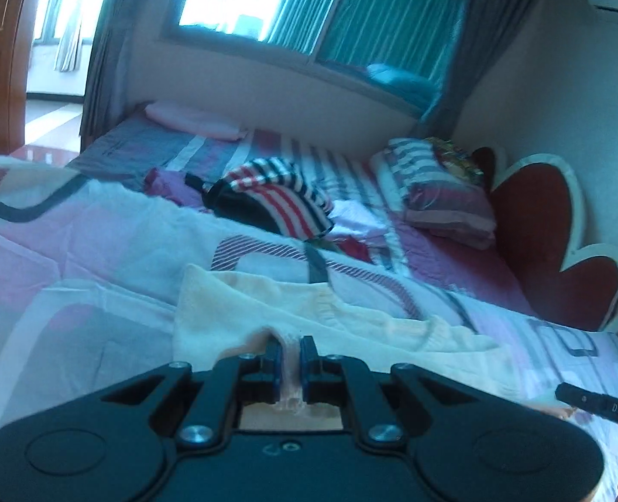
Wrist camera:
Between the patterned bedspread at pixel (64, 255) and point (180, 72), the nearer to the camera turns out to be the patterned bedspread at pixel (64, 255).
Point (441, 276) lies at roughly 107.6 cm from the camera.
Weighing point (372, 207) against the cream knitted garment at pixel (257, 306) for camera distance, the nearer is the cream knitted garment at pixel (257, 306).
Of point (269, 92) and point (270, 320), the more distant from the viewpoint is point (269, 92).
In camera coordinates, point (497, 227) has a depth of 148.0 cm.
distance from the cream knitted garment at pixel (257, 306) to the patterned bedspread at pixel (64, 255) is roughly 19.3 cm
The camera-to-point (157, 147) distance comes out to 107.6 cm.
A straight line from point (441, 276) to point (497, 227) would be 70.0 cm long.
